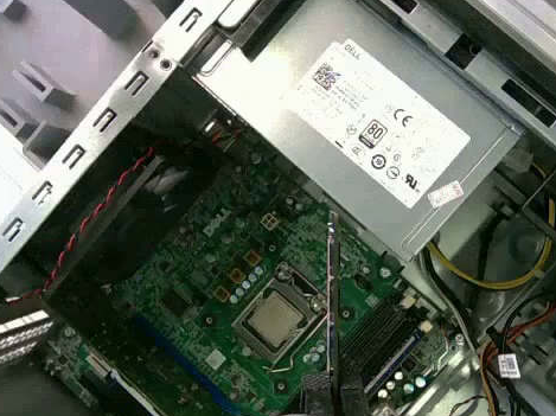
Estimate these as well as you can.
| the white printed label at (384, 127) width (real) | 43 mm |
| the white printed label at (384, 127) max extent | 77 mm |
